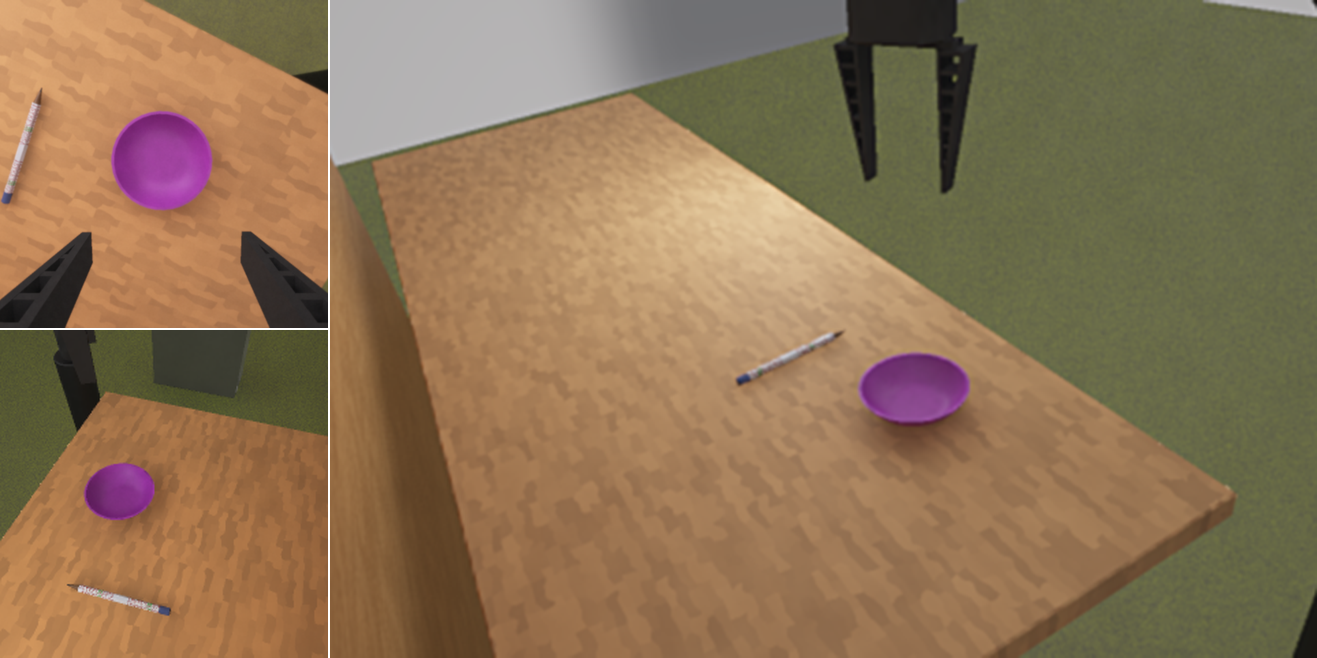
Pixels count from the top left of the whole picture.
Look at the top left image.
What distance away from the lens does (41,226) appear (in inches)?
16.55

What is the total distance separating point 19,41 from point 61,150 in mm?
132

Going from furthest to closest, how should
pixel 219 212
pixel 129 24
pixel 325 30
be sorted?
pixel 325 30, pixel 219 212, pixel 129 24

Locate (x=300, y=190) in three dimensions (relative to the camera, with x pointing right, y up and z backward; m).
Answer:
(0.167, -0.032, -0.408)

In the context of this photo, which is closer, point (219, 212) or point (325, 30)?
point (219, 212)

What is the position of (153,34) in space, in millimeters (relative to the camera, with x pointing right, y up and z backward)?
(-12, 145, -374)

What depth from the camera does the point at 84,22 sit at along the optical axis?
372mm

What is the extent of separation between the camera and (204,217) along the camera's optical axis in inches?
16.39

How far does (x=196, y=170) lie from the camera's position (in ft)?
1.28

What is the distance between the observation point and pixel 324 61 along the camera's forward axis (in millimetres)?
1175

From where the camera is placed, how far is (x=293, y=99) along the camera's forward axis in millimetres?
387

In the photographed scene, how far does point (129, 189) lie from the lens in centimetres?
38.7

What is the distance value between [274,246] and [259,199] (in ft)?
0.22

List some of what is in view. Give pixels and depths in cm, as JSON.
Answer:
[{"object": "pencil", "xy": [22, 148], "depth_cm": 39.1}, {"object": "bowl", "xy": [161, 160], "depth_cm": 39.8}]

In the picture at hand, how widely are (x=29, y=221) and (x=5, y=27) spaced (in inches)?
9.13

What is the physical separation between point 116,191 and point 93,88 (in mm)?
126

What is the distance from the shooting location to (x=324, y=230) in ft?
1.37
